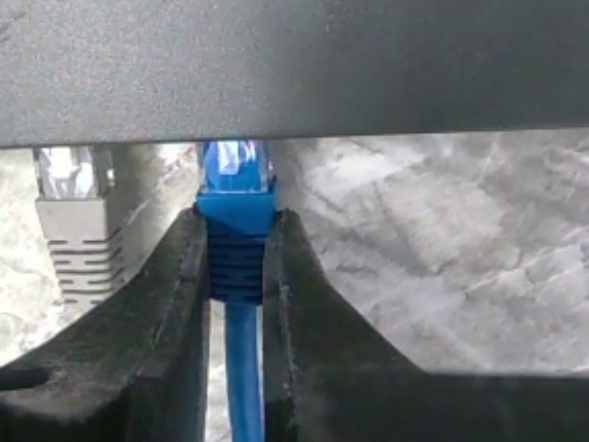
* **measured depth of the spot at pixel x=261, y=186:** 13.8 cm
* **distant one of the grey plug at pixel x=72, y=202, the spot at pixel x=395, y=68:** the grey plug at pixel x=72, y=202
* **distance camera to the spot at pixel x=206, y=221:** 13.4 cm
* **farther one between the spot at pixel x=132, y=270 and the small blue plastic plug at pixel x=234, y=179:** the spot at pixel x=132, y=270
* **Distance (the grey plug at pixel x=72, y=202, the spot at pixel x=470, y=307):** 7.7 cm
